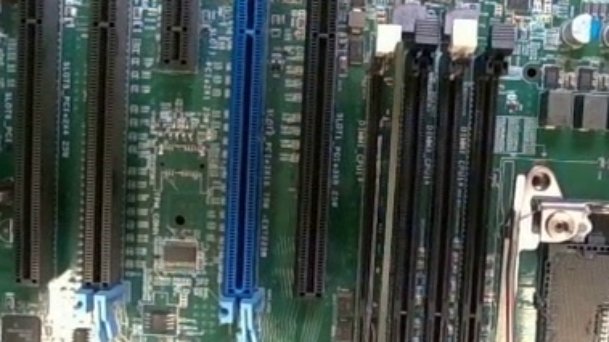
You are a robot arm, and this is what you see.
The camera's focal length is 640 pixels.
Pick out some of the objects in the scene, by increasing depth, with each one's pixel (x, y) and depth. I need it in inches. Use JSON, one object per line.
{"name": "white plastic connector", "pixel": [388, 36], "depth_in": 6.5}
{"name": "white plastic connector", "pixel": [465, 31], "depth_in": 6.6}

